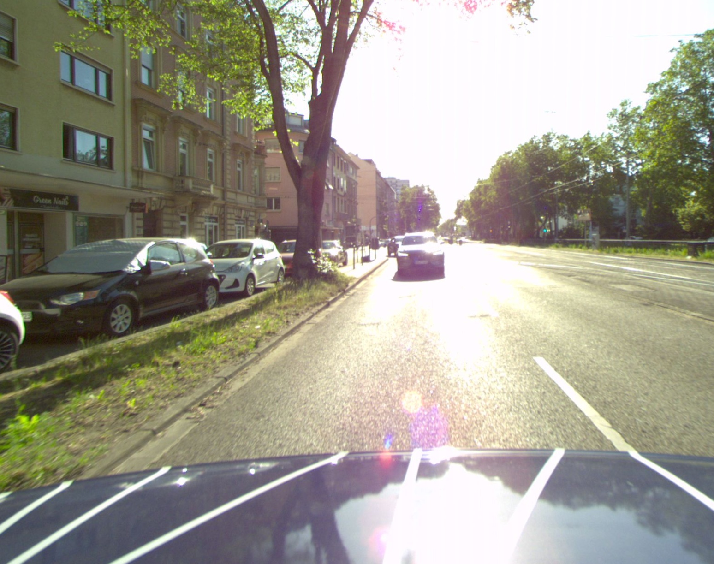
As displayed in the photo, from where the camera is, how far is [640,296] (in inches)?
345

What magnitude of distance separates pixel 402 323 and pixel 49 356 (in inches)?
207

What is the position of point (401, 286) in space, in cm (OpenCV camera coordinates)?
(153, 11, 1374)

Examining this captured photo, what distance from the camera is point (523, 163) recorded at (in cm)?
6459

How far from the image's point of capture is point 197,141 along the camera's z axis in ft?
77.4

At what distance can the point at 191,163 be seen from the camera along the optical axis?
928 inches

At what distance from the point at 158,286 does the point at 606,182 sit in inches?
2722

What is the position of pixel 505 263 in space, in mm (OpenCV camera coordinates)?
(6890, -858, 18499)

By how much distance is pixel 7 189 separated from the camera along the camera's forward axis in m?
14.2

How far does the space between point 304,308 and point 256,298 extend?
3.06 m

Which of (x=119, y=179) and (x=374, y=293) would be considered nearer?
(x=374, y=293)

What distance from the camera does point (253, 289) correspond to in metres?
11.6

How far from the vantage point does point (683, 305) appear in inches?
294

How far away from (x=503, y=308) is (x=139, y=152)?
17866 mm

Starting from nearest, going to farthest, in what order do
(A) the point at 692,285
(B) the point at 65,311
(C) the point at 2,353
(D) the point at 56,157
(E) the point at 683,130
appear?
1. (C) the point at 2,353
2. (B) the point at 65,311
3. (A) the point at 692,285
4. (D) the point at 56,157
5. (E) the point at 683,130

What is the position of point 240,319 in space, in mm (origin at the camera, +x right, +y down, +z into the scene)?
(-2130, 667, 8554)

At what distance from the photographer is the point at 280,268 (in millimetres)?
13502

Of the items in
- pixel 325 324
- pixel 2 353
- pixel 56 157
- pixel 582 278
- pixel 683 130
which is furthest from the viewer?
pixel 683 130

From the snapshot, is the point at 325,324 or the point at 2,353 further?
the point at 325,324

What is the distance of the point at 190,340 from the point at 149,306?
1.26 meters

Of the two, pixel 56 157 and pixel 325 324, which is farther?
pixel 56 157

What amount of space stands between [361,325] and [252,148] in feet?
83.7

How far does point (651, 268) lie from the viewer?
14364 millimetres
